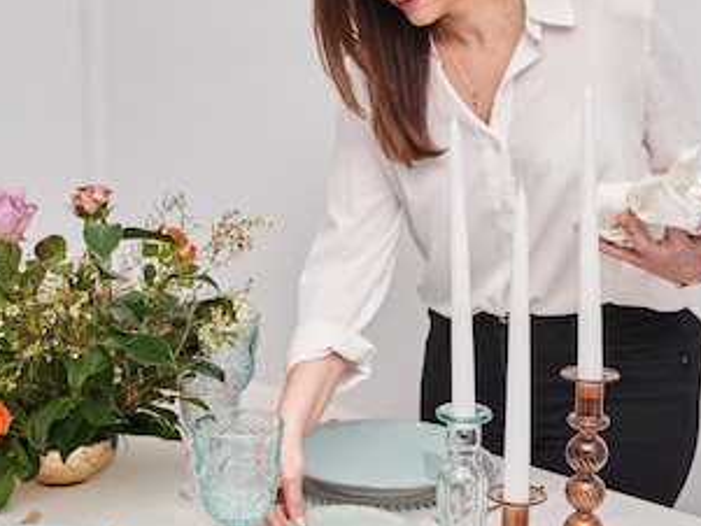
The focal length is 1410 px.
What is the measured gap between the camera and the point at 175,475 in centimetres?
169

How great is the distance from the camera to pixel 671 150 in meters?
1.89

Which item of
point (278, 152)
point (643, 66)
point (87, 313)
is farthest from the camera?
point (278, 152)

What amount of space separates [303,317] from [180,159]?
2.11 metres

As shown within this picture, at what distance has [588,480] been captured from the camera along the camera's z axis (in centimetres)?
124

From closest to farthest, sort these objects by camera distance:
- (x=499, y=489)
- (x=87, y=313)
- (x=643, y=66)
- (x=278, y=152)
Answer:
(x=499, y=489) → (x=87, y=313) → (x=643, y=66) → (x=278, y=152)

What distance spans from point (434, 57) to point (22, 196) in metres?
0.59

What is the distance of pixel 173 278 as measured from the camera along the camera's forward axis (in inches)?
64.5

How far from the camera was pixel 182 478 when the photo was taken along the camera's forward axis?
1677 mm

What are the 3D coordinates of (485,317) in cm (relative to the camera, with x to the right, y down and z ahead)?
(19, 8, 203)

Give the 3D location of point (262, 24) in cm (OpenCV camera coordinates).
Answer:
(-22, -59, 349)

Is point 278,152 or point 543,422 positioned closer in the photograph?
point 543,422

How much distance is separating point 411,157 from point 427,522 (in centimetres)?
53

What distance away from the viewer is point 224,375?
1636 millimetres

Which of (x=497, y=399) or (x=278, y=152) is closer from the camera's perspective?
(x=497, y=399)

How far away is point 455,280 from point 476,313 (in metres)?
0.90

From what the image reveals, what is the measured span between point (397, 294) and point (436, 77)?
1.41m

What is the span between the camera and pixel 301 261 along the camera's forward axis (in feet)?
11.3

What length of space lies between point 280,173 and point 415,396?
2.18 feet

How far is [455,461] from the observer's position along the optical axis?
4.07ft

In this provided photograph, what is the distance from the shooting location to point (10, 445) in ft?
5.14

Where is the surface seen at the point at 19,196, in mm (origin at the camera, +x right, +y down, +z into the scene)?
(-388, -78, 1632)

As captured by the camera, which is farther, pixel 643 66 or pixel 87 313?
pixel 643 66
